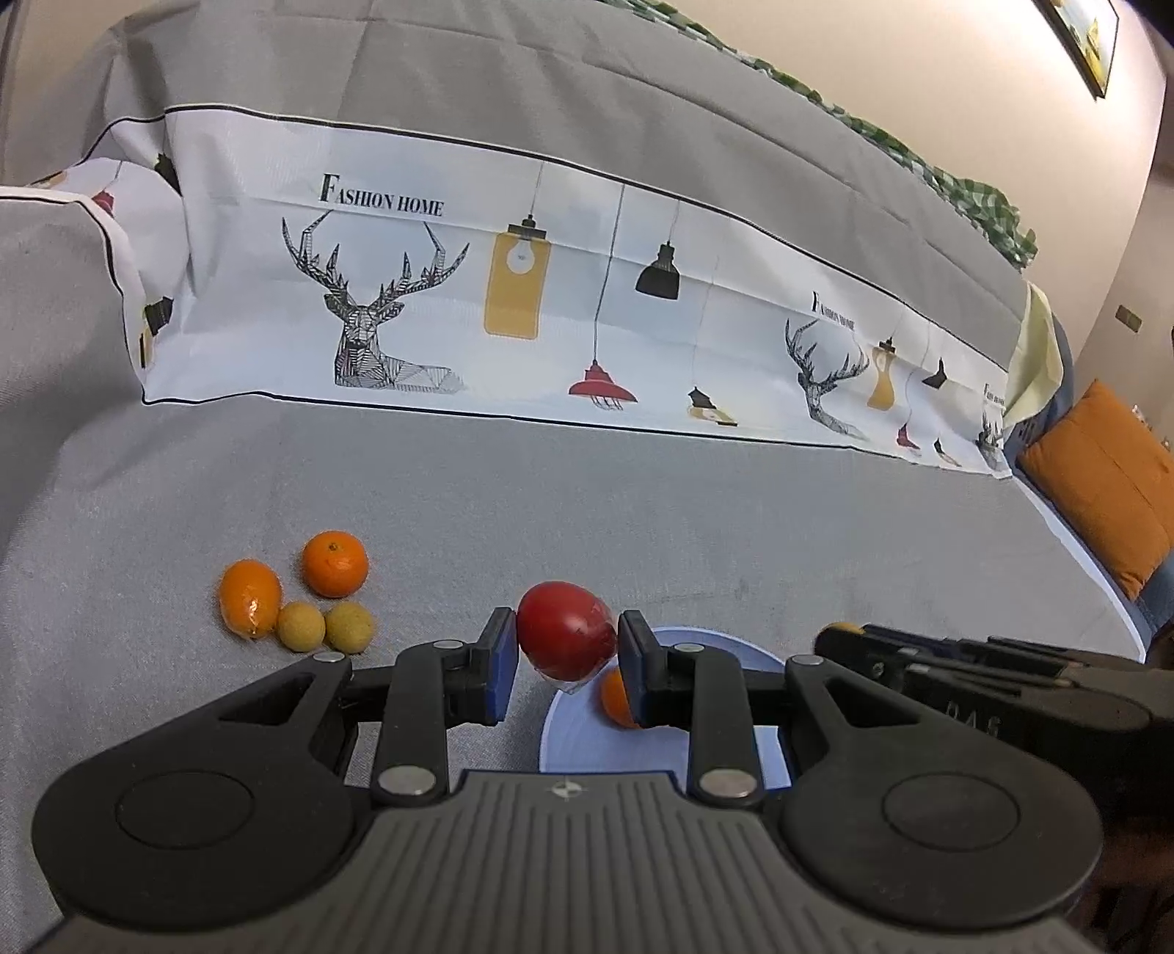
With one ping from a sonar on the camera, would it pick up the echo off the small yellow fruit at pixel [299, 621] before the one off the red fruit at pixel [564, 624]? No
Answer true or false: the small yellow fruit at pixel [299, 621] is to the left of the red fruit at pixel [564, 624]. True
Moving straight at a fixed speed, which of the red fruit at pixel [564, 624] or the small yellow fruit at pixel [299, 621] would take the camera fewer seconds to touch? The red fruit
